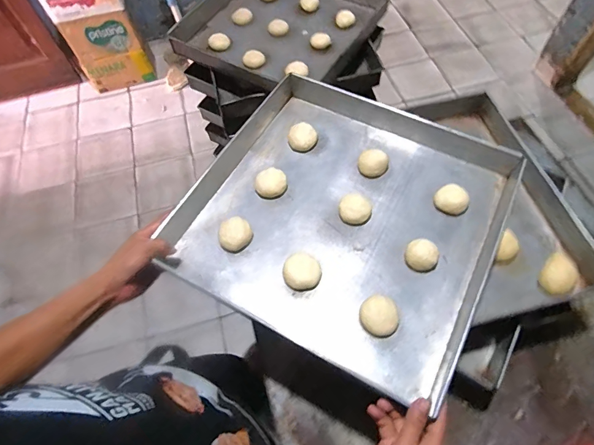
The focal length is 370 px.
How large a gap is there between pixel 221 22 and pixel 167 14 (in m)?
1.14

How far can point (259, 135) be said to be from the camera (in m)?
0.72

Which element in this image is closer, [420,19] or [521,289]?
[521,289]

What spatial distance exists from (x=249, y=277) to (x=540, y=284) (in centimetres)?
48.7

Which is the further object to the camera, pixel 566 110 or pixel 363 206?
pixel 566 110

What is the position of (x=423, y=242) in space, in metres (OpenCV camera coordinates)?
(0.199, 0.031, 0.580)

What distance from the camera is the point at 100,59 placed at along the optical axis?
79.33 inches

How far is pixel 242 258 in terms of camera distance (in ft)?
2.02

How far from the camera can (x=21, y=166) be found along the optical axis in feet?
6.50

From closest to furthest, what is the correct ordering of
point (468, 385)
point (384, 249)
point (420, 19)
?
point (384, 249) → point (468, 385) → point (420, 19)

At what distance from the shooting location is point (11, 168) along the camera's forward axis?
2007 mm

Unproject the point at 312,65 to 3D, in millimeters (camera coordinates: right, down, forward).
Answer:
(41, -431, 1010)

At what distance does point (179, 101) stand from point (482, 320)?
2002 millimetres

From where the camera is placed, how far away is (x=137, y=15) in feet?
6.48

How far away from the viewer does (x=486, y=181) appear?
0.65 m

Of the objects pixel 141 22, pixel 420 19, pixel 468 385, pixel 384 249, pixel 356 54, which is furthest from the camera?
pixel 420 19

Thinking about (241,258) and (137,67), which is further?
(137,67)

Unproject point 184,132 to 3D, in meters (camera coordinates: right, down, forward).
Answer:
(-0.631, -0.503, 2.058)

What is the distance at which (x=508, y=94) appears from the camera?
2.04 metres

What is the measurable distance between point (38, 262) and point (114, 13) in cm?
130.6

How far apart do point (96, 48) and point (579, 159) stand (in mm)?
2563

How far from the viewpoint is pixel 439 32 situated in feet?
7.48

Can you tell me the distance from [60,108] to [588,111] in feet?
10.21
